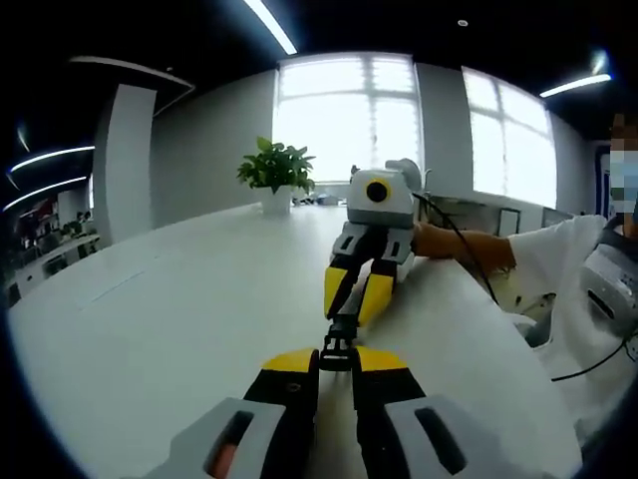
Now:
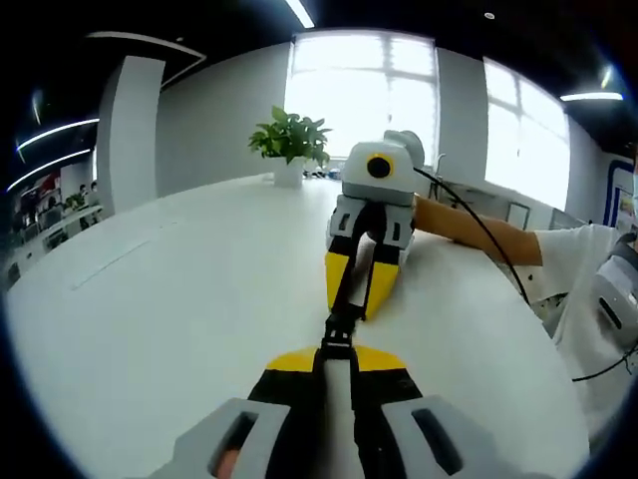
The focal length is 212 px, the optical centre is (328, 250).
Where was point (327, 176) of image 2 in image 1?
[315, 202]
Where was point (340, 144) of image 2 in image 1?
[328, 168]
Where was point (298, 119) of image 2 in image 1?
[282, 148]
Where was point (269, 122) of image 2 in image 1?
[255, 153]
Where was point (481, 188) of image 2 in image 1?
[471, 198]
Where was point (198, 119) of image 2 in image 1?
[191, 149]
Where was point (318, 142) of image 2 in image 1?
[303, 169]
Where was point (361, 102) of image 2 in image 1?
[346, 125]
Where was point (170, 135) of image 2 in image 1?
[164, 165]
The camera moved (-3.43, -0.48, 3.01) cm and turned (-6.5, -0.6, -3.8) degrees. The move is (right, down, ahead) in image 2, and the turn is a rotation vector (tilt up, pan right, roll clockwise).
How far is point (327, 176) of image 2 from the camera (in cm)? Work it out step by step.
Same point in image 1: (315, 202)
Lens distortion: small
Without the rotation = (315, 202) rotated by (6.5, 0.6, 3.8) degrees = (321, 175)
Shift in x = 321 − 327 = -6 px, too small to triangulate
Estimated depth ≈ 131.5 cm
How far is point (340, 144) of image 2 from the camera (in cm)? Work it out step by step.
Same point in image 1: (328, 168)
Lens distortion: too large to triangulate
Estimated depth ≈ 213.3 cm
